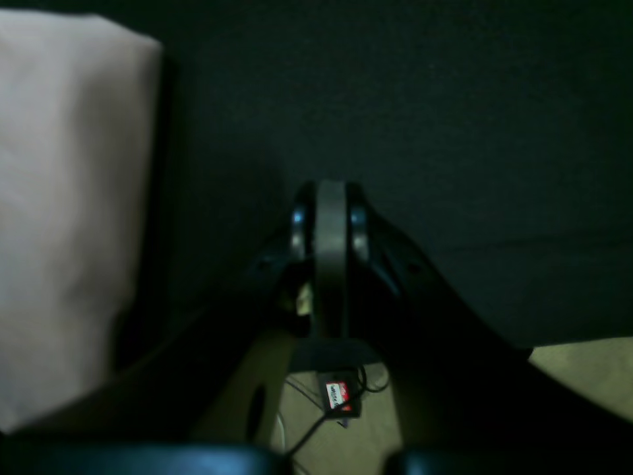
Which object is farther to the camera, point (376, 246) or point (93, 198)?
point (93, 198)

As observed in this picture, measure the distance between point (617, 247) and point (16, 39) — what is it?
13.01 inches

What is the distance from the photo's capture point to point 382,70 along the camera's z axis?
179 mm

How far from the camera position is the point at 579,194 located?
17.2cm

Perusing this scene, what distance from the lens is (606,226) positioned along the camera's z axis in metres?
0.17

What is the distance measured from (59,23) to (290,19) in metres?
0.12

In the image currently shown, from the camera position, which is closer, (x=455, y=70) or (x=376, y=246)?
(x=376, y=246)

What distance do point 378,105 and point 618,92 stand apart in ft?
0.37

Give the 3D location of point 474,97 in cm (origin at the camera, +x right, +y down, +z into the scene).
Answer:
(7.8, -6.9, 17.4)

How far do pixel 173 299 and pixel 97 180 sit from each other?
0.255 ft

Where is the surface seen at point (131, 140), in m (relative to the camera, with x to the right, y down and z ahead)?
(-0.101, -0.053, 0.205)

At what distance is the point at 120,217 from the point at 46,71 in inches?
3.29

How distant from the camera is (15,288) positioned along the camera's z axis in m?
0.21

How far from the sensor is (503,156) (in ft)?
0.58

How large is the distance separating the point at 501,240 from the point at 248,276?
0.493 ft

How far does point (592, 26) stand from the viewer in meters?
0.16

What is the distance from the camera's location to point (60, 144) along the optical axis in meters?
0.20

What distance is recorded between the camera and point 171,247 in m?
0.21

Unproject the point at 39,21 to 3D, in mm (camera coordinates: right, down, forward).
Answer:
(-146, -114, 197)

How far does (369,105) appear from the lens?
18.3 centimetres

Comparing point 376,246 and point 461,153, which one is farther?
point 461,153
